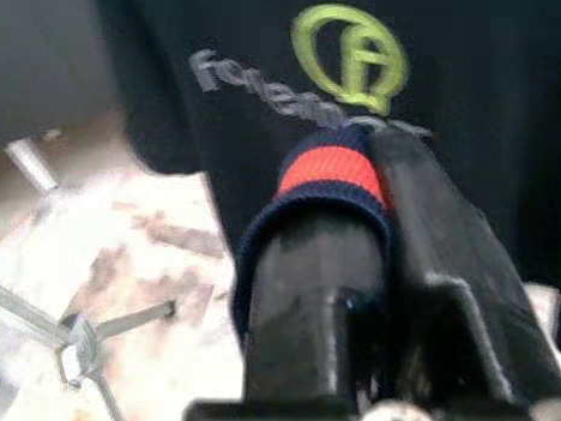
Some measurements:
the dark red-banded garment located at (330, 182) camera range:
6.7 cm
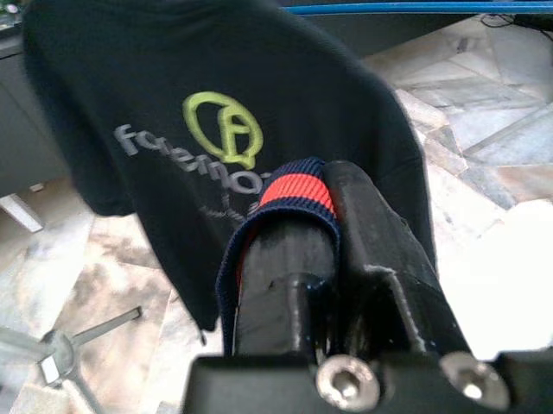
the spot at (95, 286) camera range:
98.4 cm
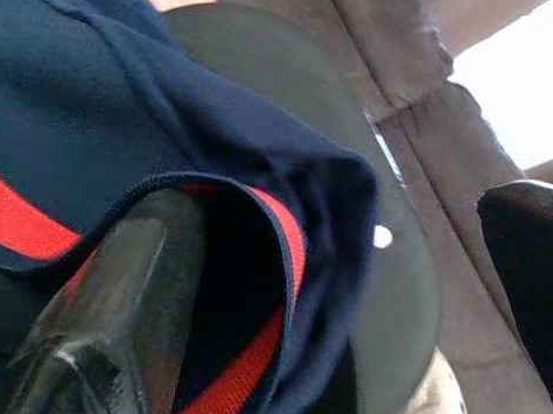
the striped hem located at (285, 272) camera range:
8.5 cm
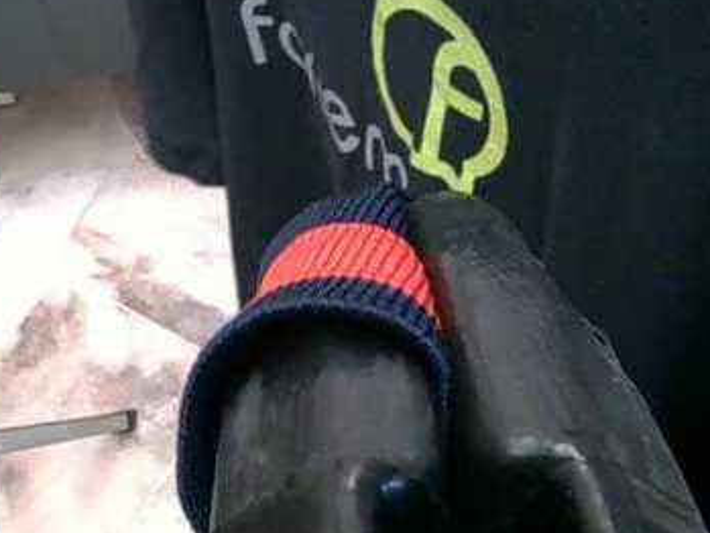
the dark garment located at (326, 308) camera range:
6.3 cm
